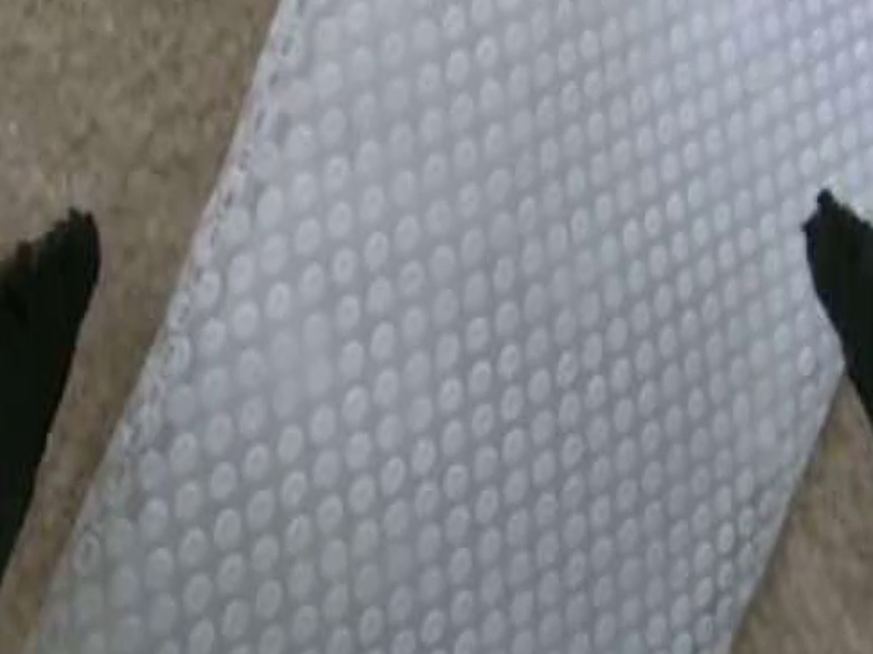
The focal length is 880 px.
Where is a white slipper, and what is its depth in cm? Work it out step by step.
Location: (604, 194)
Opposite edges: (233, 149), (835, 384)
Size in pixels = √((835 − 233)² + (384 − 149)²) = 646 px
Actual size ≈ 10.4 cm
Depth = focal length × actual size / size in pixels = 880 × 10.4 / 646 = 14.2 cm
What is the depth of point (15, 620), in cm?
13.0
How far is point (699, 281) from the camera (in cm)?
14.1
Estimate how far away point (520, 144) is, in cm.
13.6
